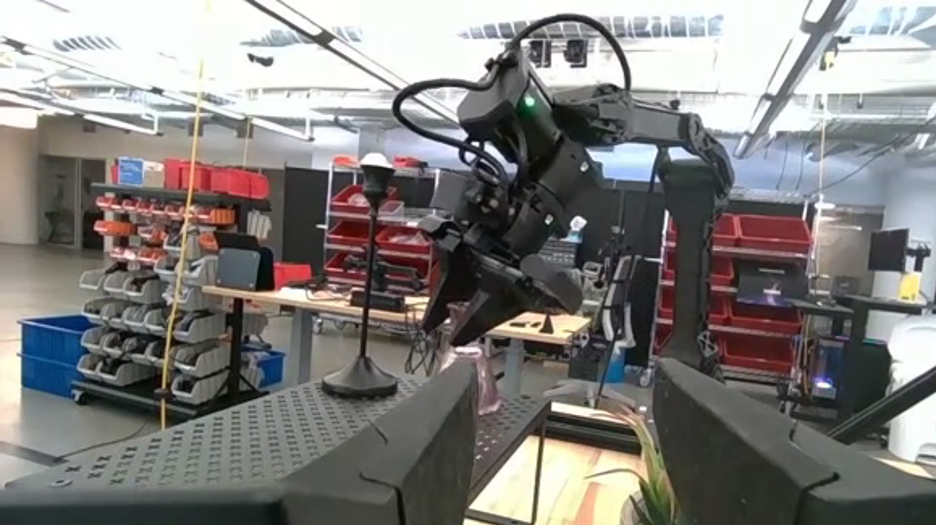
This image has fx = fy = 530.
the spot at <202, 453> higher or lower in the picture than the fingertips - lower
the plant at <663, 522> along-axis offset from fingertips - 5.2 inches
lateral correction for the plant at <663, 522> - right
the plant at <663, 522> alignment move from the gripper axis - right by 2.7 inches; down by 6.4 inches
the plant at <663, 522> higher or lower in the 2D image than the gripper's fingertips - lower
